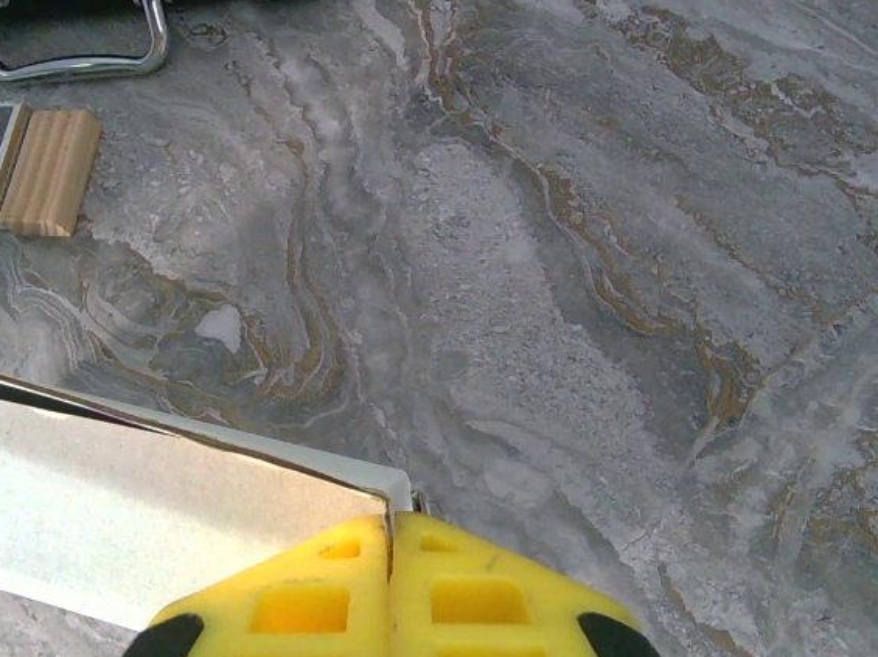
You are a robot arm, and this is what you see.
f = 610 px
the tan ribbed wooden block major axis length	6.3 cm
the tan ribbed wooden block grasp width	3.2 cm
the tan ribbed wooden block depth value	27.2 cm
